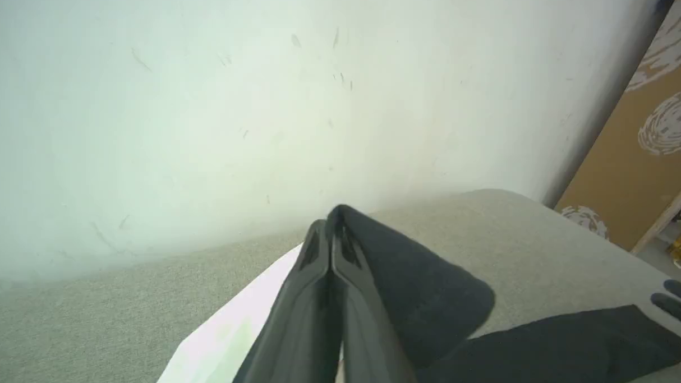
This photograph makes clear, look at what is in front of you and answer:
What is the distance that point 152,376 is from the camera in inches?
8.73

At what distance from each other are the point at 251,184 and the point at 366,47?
291 millimetres

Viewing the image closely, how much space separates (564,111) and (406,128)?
0.534m

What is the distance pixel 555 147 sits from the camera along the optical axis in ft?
2.684

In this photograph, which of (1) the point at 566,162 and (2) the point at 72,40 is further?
(1) the point at 566,162

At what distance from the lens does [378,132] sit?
1.696 feet

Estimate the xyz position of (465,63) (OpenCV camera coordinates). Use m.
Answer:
(0.237, -0.243, 0.516)

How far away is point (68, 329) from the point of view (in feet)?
0.826

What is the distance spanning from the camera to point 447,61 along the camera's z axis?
0.498 metres

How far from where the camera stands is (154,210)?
0.428 metres

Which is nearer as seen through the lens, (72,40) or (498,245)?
(72,40)

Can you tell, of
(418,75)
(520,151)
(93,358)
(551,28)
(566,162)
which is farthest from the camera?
(566,162)

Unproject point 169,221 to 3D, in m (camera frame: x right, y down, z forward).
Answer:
(-0.280, 0.049, 0.446)

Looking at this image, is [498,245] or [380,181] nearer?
[498,245]

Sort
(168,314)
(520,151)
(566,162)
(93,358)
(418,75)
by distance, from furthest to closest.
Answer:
(566,162), (520,151), (418,75), (168,314), (93,358)

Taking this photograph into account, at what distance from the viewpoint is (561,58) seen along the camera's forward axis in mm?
622

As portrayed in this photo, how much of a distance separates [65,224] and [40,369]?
246 mm

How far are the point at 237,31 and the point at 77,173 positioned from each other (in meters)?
0.289

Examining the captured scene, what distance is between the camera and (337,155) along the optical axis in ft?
1.666

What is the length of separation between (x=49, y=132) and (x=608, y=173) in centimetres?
129.1

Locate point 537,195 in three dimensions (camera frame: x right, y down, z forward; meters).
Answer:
(0.663, 0.014, 0.922)

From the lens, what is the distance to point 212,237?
19.42 inches

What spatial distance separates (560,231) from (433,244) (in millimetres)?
268
